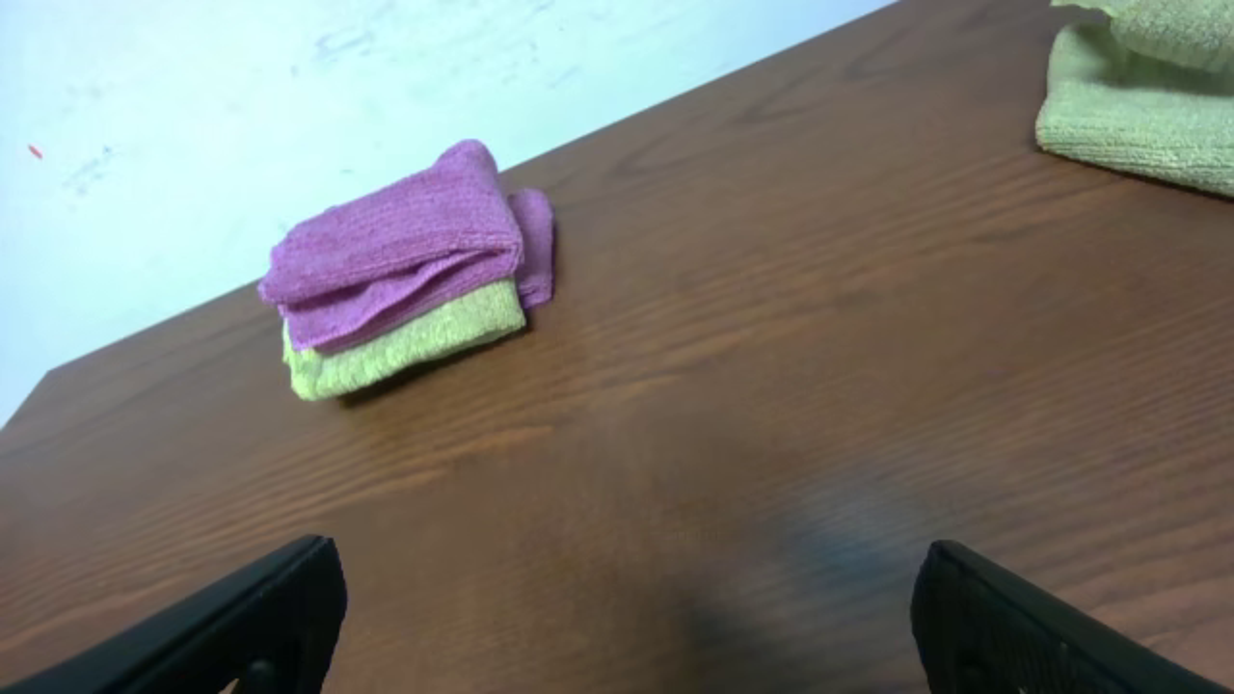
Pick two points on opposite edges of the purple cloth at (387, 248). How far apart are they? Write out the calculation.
Actual size ≈ 19.1 cm
Opposite edges: (267, 276), (551, 211)
Size in the image = √((551 − 267)² + (276 − 211)²) = 291 px
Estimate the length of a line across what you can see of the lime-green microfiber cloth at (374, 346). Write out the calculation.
Actual size ≈ 14.1 cm
Opposite edges: (289, 365), (523, 315)
Size in the image = √((523 − 289)² + (365 − 315)²) = 239 px
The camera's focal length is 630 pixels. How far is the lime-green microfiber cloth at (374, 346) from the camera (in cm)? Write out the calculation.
Distance from the camera = focal length × actual size / size in the image = 630 × 14.1 / 239 = 37.2 cm
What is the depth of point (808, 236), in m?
0.374
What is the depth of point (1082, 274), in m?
0.286
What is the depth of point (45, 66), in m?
0.488
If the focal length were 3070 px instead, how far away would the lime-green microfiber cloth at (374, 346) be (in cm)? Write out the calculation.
Distance from the camera = focal length × actual size / size in the image = 3070 × 14.1 / 239 = 181.1 cm
